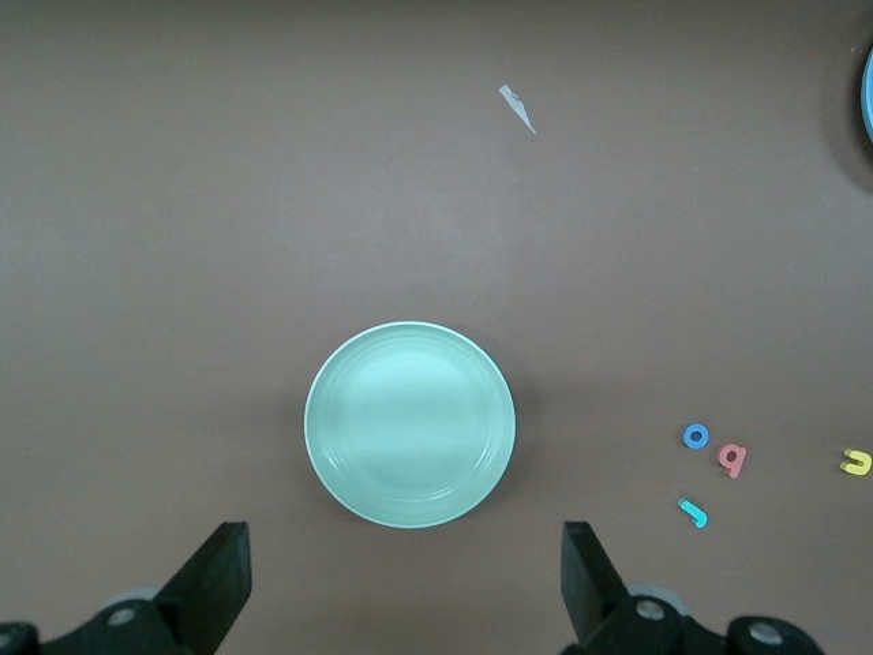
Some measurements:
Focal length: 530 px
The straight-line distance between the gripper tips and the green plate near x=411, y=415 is 353 mm.
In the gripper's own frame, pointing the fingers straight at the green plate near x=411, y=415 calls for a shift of 19 mm left and 48 mm down.
